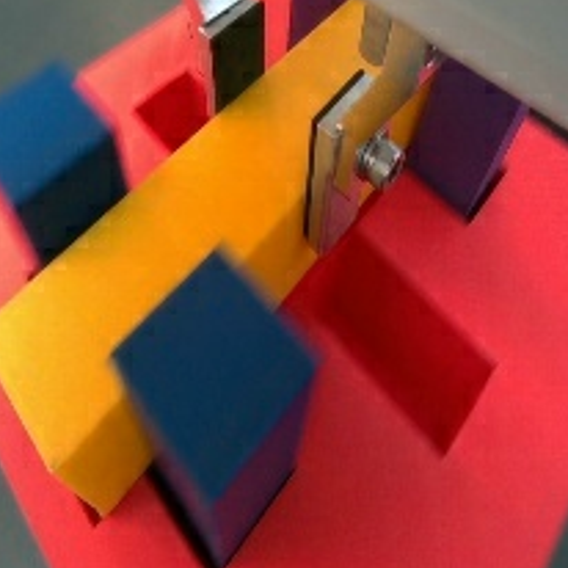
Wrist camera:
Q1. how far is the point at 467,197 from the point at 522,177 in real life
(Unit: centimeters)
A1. 3.6 cm

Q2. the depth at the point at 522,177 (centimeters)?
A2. 18.7 cm

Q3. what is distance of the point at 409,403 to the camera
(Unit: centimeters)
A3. 19.1 cm

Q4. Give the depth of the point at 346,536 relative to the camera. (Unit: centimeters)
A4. 12.3 cm

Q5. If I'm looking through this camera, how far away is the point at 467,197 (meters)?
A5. 0.170 m

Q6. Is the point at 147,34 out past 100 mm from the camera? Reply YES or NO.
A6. YES

